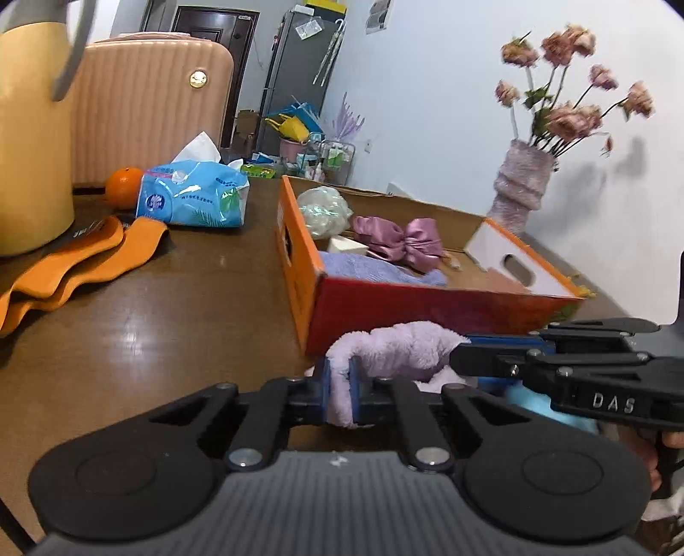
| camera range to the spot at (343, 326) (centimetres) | 22.5 |
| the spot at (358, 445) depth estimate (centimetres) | 17.5 |
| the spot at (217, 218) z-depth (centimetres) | 34.3 |
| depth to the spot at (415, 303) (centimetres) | 22.2 |
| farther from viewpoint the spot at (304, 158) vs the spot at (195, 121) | spot at (304, 158) |
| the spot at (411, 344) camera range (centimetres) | 17.6 |
